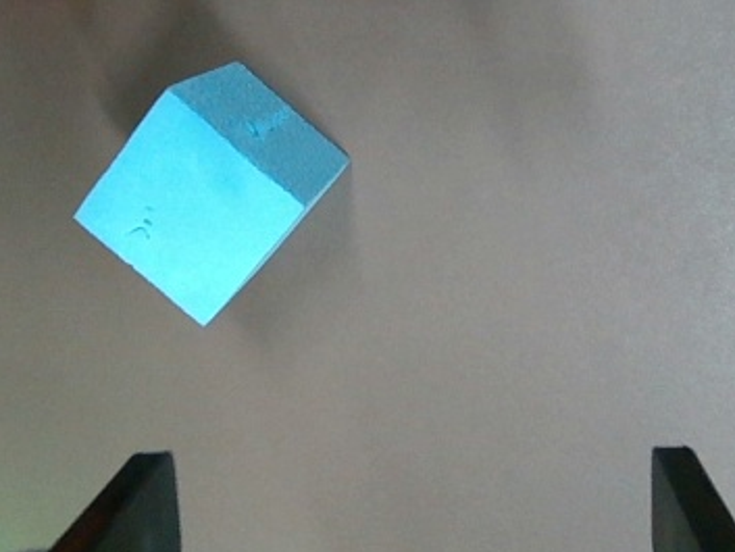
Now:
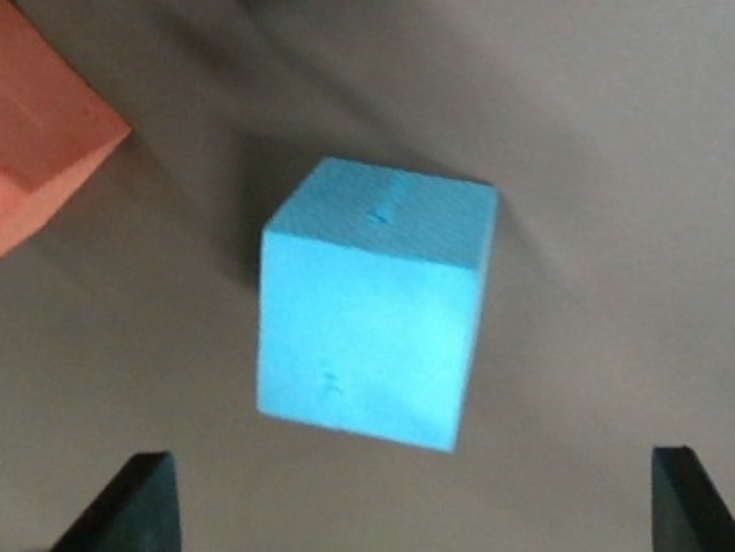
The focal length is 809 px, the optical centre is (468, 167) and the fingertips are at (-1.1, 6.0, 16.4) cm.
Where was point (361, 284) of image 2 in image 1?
[216, 168]
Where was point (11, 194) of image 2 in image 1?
out of view
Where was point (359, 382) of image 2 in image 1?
[166, 237]
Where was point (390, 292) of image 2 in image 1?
[233, 186]
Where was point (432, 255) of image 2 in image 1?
[278, 177]
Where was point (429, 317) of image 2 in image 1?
[251, 220]
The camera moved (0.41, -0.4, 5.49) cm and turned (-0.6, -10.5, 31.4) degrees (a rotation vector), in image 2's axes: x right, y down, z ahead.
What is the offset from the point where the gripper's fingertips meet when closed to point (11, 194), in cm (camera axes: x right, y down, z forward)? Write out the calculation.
Match in image 1: out of view, so can't triangulate
Depth ≈ 22.2 cm
Right of the camera ≈ -12.7 cm
Down from the camera ≈ 0.7 cm
Offset = (right, down, depth) − fingertips = (-12.7, 0.7, 22.2) − (-1.1, 6.0, 16.4) = (-11.6, -5.3, 5.8) cm
Between the fingers? no
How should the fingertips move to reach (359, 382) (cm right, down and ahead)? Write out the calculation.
Match in image 1: (166, 237)
Lens distortion: small
With the camera's turn undone = (166, 237) rotated by (0.6, 10.5, -31.4) degrees = (393, 328)
Shift in y = 328 − 382 = -54 px
Pixels from centre = 328 − 167 = 161 px
Depth = (focal length × move down − pixels from centre × move ahead) ÷ shift = (809 × (-0.4) − 161 × 5.49) ÷ (-54) = (-323.6 − 883.89) ÷ (-54) = -1207.49 ÷ (-54) = 22.4 cm
Right of the camera = (x − centre x) × depth ÷ focal length = (359 − 468) × 22.4 ÷ 809 = -3.0 cm
Down from the camera = (y − centre y) × depth ÷ focal length = (382 − 167) × 22.4 ÷ 809 = 6.0 cm
Offset = (right, down, depth) − fingertips = (-3.0, 6.0, 22.4) − (-1.1, 6.0, 16.4) = (-1.9, 0.0, 6.0) cm
Between the fingers? no
